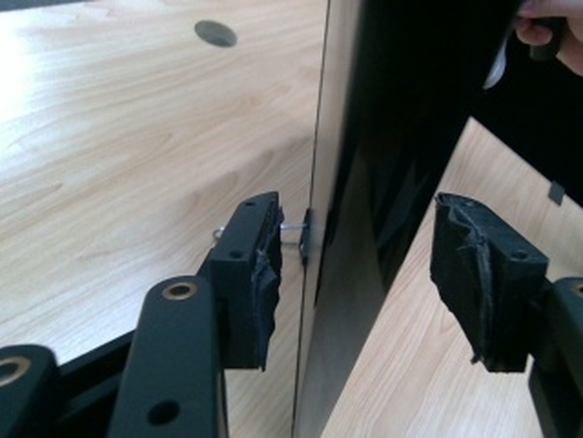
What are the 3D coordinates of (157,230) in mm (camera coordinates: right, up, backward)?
(-96, -9, -291)

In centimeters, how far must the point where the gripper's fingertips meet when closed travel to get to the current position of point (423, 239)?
29.1

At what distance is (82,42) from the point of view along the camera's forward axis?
37.4cm

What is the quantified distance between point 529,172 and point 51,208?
55.6cm

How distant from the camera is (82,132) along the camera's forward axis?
1.045ft

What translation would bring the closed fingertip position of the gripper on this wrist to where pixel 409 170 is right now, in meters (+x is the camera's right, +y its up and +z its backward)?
(-0.001, 0.013, 0.055)

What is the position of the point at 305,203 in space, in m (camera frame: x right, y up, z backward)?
(0.013, 0.014, -0.354)

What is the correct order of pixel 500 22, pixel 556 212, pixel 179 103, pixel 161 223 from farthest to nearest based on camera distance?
pixel 556 212, pixel 179 103, pixel 161 223, pixel 500 22

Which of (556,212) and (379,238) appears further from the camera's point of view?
(556,212)

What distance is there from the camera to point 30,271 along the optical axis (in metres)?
0.25

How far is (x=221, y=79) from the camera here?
0.41 m

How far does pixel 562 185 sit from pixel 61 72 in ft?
2.21

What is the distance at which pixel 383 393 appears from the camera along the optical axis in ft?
0.91

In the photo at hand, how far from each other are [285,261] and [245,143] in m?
0.13

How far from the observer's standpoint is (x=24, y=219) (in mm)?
264

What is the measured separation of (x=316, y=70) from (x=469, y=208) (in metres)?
0.43

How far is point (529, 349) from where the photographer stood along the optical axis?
0.07 m

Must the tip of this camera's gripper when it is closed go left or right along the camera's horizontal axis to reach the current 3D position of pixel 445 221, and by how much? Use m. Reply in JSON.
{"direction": "right", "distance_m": 0.020}

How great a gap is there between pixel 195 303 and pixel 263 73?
414 millimetres

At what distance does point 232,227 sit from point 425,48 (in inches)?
2.27

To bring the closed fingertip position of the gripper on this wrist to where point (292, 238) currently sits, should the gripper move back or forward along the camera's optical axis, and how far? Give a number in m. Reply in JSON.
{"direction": "forward", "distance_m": 0.216}

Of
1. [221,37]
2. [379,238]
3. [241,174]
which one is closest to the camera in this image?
[379,238]

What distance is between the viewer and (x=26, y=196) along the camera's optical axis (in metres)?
0.27

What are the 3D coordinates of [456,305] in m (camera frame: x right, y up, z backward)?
(0.038, -0.020, -0.089)

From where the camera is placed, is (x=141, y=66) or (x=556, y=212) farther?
(x=556, y=212)

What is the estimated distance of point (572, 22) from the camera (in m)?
0.30

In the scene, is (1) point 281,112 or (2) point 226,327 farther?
(1) point 281,112
